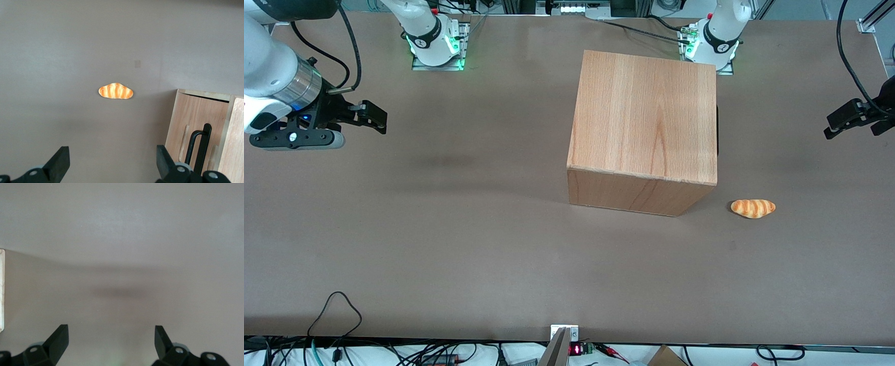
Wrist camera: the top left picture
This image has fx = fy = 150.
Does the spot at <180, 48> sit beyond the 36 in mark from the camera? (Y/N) N
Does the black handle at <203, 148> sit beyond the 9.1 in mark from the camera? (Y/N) Y
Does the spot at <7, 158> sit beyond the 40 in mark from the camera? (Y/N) N
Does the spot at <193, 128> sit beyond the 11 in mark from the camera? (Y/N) Y
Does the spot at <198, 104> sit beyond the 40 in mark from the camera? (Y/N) N
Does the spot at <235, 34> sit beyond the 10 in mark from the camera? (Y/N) Y
